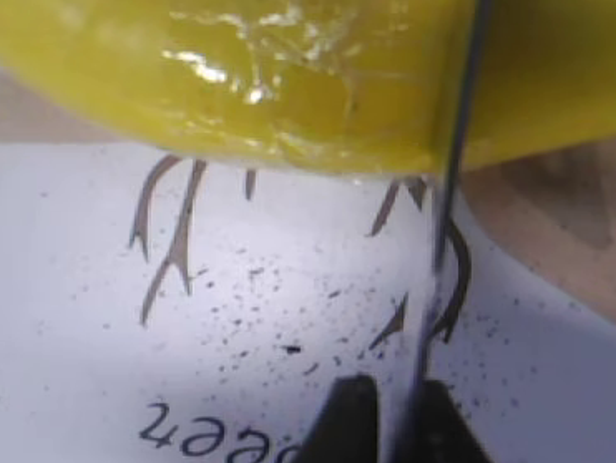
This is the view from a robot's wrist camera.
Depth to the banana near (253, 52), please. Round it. 12 centimetres
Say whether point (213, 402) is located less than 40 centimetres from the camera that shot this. yes
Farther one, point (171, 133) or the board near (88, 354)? the board near (88, 354)
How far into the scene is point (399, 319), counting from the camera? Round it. 15 centimetres
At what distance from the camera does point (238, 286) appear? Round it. 15 centimetres
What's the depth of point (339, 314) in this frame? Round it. 15 centimetres
